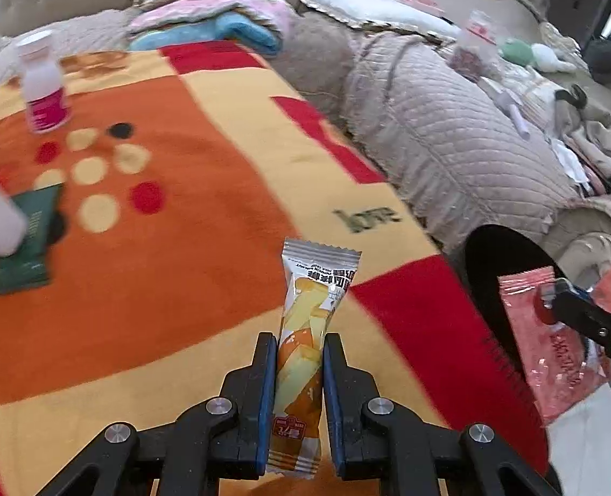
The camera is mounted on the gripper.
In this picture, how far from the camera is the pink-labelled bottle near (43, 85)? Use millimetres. 218 mm.
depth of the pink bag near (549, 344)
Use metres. 0.154 m.
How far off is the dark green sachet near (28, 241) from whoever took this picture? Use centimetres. 16.8 cm.
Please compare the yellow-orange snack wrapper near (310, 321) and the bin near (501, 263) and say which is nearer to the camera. The yellow-orange snack wrapper.
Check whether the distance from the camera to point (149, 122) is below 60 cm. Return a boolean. True
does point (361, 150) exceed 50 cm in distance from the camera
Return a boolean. True
